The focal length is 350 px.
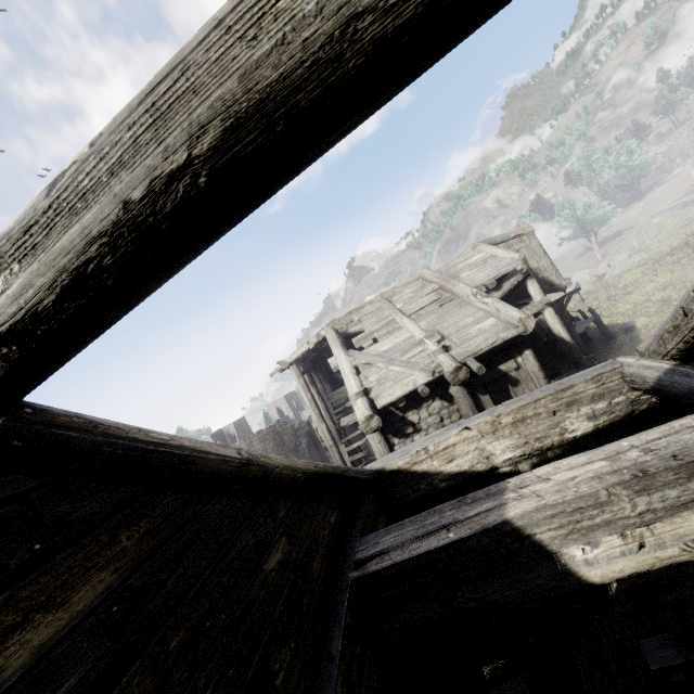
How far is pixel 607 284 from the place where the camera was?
31547 mm

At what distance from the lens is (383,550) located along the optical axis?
3.40m

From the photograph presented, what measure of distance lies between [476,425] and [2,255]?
543cm

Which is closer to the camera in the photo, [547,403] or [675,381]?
[675,381]

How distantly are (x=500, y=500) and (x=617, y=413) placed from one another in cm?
303

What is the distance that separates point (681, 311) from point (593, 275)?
45949mm

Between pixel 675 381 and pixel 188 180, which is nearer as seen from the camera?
pixel 188 180

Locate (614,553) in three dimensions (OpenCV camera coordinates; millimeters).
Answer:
(2138, 1652, 2775)

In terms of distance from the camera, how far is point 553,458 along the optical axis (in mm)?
5324

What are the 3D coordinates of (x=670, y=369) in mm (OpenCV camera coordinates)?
(3793, 261, 4066)

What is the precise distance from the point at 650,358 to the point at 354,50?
546cm

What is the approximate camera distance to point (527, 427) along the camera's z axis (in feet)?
17.2

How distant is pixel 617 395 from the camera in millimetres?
4984

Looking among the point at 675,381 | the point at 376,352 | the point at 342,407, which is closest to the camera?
the point at 675,381

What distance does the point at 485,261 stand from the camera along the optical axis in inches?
511

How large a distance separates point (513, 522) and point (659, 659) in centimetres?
556

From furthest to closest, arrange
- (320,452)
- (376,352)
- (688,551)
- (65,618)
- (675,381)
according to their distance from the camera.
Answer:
(320,452) > (376,352) > (675,381) > (688,551) > (65,618)

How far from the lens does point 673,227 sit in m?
37.5

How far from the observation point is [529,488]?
3.19 m

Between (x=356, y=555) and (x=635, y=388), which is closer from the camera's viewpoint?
(x=356, y=555)

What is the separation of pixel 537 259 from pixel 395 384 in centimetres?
947

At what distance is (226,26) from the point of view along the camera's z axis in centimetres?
91

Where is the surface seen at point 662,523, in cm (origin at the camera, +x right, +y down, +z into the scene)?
(251, 140, 276)
